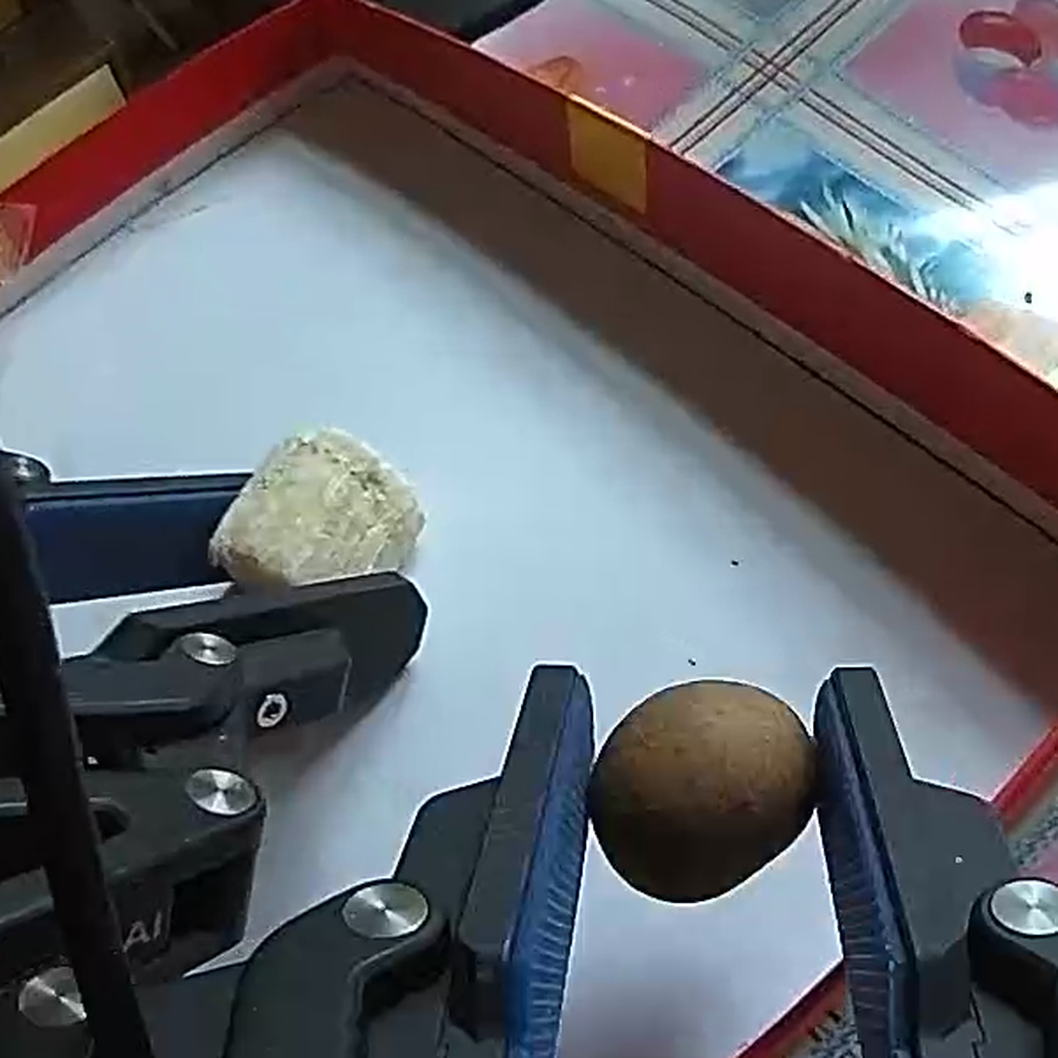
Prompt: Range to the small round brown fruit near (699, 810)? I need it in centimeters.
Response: 10.8

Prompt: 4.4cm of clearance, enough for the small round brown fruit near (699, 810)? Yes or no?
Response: Yes

